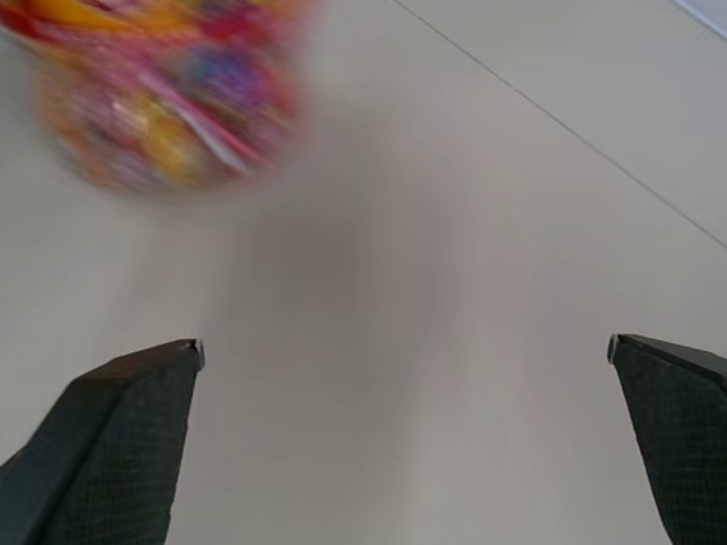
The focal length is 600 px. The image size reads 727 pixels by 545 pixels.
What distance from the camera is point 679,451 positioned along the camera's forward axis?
79 mm

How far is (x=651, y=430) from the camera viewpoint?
0.287 feet

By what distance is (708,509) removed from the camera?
7.1 cm

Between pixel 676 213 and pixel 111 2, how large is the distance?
0.271 meters

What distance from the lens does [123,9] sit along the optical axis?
20.2cm

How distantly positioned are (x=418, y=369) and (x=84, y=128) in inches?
6.58

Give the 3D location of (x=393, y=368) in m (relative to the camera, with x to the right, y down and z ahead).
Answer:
(0.012, 0.037, 0.229)

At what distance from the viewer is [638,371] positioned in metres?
0.094

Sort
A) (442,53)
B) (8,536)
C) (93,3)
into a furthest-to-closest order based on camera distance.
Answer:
(442,53) → (93,3) → (8,536)

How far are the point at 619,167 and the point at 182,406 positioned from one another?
0.965 ft

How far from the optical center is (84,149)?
261 mm

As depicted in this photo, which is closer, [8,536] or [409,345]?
[8,536]

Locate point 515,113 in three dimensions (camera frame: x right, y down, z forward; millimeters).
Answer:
(86, -91, 342)

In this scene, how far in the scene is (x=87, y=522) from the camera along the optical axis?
0.205ft

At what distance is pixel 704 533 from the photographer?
2.82 inches

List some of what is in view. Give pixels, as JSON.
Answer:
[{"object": "jar", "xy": [151, 50]}]

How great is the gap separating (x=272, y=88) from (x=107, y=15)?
75 mm

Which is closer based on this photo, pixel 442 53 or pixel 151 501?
pixel 151 501
